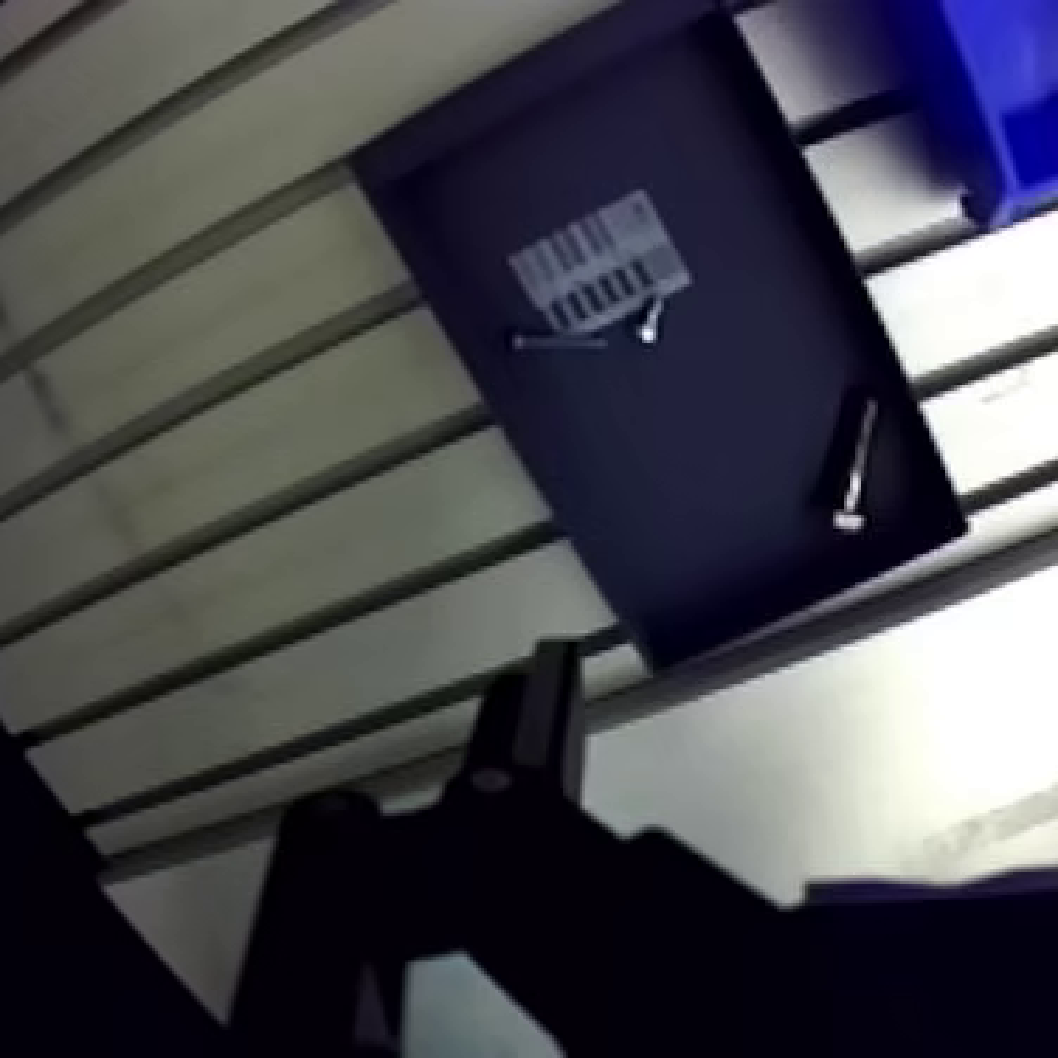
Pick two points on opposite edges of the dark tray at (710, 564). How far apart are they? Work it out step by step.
Actual size ≈ 13.0 cm
Opposite edges: (498, 422), (845, 242)
Size in pixels = √((845 − 498)² + (422 − 242)²) = 391 px
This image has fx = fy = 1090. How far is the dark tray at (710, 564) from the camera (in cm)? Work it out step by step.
Depth = focal length × actual size ÷ size in pixels = 1090 × 13.0 ÷ 391 = 36.2 cm
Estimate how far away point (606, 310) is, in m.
0.357
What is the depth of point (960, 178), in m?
0.328
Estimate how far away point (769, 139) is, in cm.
33.4
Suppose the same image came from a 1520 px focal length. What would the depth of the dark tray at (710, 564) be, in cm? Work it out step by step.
Depth = focal length × actual size ÷ size in pixels = 1520 × 13.0 ÷ 391 = 50.5 cm
